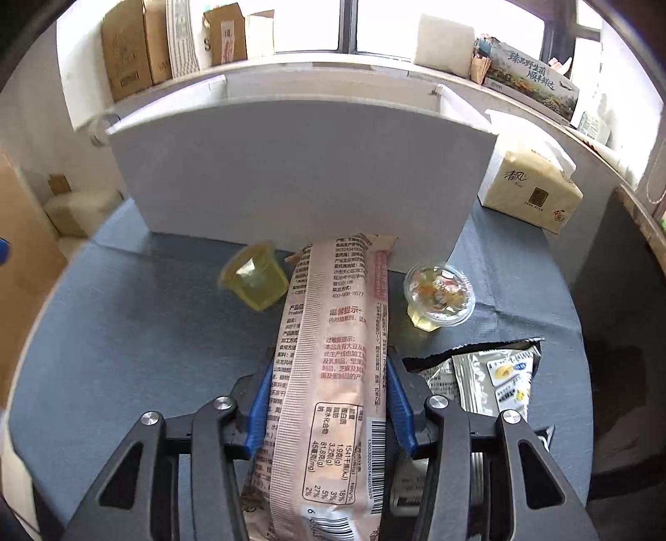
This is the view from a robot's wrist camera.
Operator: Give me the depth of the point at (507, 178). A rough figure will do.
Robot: 21 centimetres
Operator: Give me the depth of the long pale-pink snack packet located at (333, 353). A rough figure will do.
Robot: 10 centimetres
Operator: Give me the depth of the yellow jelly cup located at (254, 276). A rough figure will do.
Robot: 14 centimetres
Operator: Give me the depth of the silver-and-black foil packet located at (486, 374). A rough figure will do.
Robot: 10 centimetres
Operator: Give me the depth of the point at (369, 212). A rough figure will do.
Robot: 15 centimetres
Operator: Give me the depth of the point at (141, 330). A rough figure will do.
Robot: 16 centimetres
